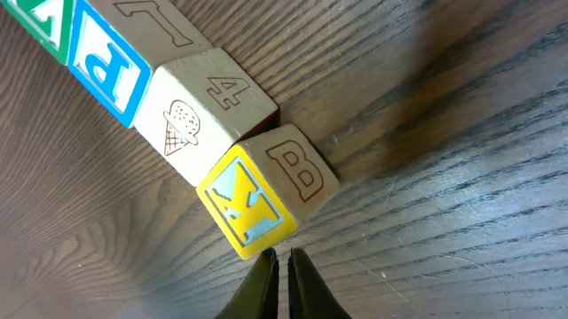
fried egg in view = nope
whitish block in frame = yep
yellow-faced block (x, y) = [253, 204]
green-faced block pixel = [36, 20]
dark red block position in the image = not in this picture
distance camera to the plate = no plate in this image
